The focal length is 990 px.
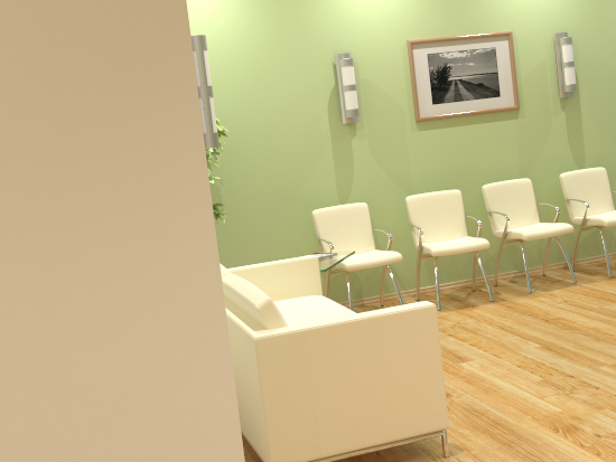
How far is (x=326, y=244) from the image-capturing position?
8045 mm

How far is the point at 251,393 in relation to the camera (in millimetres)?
4656

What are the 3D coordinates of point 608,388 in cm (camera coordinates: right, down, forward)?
(165, 87, 540)

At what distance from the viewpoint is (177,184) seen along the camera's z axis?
3.82 metres

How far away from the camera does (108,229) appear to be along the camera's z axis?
12.4 feet

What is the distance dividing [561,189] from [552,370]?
335cm

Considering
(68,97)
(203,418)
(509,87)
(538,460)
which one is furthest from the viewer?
(509,87)

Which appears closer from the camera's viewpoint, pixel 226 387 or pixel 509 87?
pixel 226 387

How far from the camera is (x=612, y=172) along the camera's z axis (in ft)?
29.5

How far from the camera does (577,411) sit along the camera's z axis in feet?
16.8

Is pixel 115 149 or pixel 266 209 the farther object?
pixel 266 209

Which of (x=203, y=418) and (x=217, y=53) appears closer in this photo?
(x=203, y=418)

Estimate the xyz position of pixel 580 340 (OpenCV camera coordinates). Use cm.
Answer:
(179, 72, 644)

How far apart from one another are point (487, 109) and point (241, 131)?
2.20 m

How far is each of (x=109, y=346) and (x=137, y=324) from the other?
13 centimetres

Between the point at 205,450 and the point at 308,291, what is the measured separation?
104 inches

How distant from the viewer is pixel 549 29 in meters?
8.70

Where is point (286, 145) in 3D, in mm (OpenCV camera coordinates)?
(-176, -698, 8140)

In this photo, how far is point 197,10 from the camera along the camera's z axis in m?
7.85

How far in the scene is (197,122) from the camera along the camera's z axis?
3.82 m

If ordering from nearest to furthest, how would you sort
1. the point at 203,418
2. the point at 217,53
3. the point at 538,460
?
the point at 203,418
the point at 538,460
the point at 217,53

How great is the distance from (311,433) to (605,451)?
4.42 feet

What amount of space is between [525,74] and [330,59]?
1.81m
